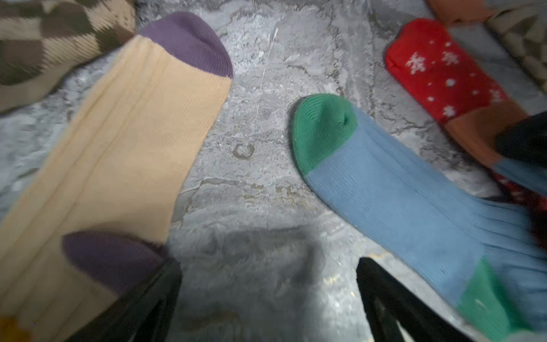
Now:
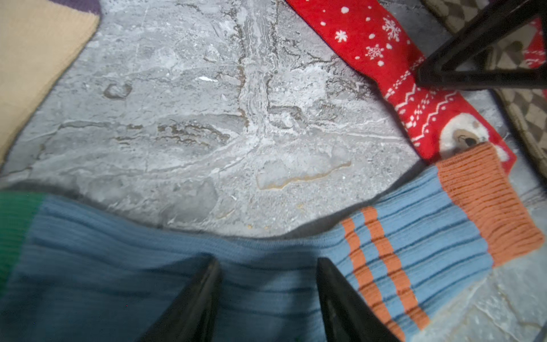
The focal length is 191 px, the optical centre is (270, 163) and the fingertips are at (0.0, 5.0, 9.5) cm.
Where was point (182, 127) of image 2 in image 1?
[295, 189]
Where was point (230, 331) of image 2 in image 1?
out of view
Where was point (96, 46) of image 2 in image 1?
[226, 107]
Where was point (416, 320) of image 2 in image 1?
out of view
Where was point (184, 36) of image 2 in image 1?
[294, 99]
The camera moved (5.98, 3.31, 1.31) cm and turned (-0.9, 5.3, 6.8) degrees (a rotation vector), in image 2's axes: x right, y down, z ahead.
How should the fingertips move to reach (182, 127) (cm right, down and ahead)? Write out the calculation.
Match in image 1: (295, 189)
Lens distortion: small
With the camera's turn undone = (295, 189) rotated by (0.9, -5.3, -6.8) degrees = (280, 184)
Parallax in x = 280 - 182 = 98 px
Pixels from centre = 280 - 270 = 10 px
Depth = (focal length * move right - pixels from centre * move ahead) / parallax = (191 * 5.98 - 10 * 1.31) / 98 = (1142.18 - 13.1) / 98 = 1129.08 / 98 = 11.5 cm
Right of the camera ≈ -5.3 cm
Down from the camera ≈ -2.0 cm
Offset = (right, down, depth) - fingertips = (-5.3, -2.0, 11.5) - (0.0, 5.0, 9.5) = (-5.3, -7.0, 2.0) cm
Would closing now pinch that exact spot? no
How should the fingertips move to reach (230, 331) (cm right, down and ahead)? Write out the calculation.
Match in image 1: out of view, so can't triangulate
Depth by eye ≈ 9.1 cm
Right of the camera ≈ -1.9 cm
Down from the camera ≈ 7.5 cm
Offset = (right, down, depth) - fingertips = (-1.9, 7.5, 9.1) - (0.0, 5.0, 9.5) = (-1.9, 2.5, -0.4) cm
Would closing now pinch that exact spot? no
